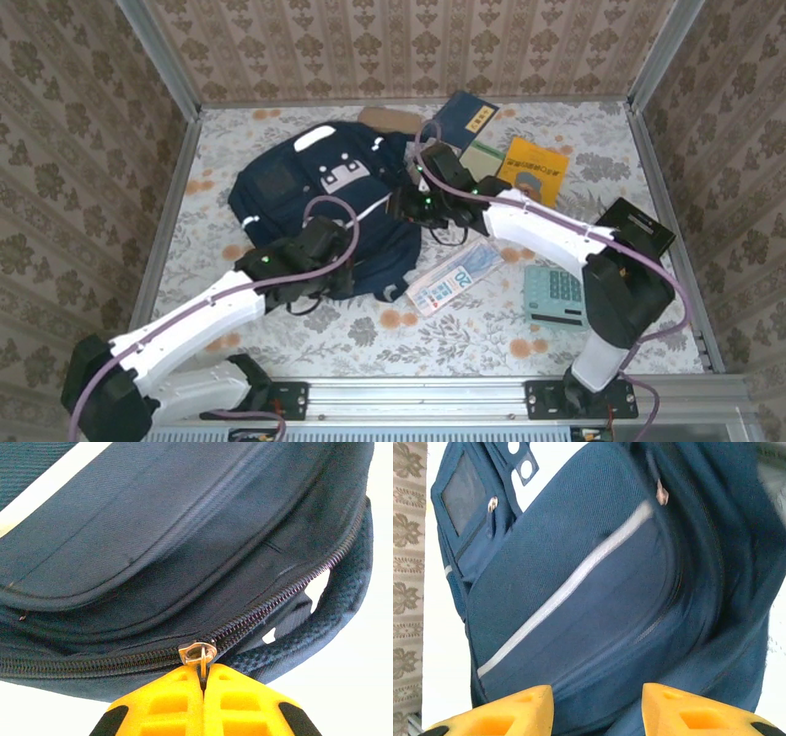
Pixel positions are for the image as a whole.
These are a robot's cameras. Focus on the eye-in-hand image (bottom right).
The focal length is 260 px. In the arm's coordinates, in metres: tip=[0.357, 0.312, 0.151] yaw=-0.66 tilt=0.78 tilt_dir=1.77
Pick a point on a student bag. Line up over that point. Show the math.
Student bag: at (598, 592)
Spot straight below the gripper: (684, 654)
Offset right in the image ≈ -0.054 m
Offset up in the image ≈ 0.044 m
Image right, in the arm's axes = (cos(yaw), sin(yaw)) = (cos(-0.66), sin(-0.66)) = (0.790, -0.613)
Image up, in the arm's axes = (-sin(yaw), cos(yaw)) = (0.613, 0.790)
Move = offset right × image right + offset up × image up = -0.054 × (0.790, -0.613) + 0.044 × (0.613, 0.790) = (-0.016, 0.068) m
New position = tip + move = (0.357, 0.312) + (-0.016, 0.068) = (0.341, 0.380) m
Distance to move = √((-0.016)² + 0.068²) = 0.070 m
Lined up before moving (within 0.02 m)? 0.070 ≥ 0.02, so no
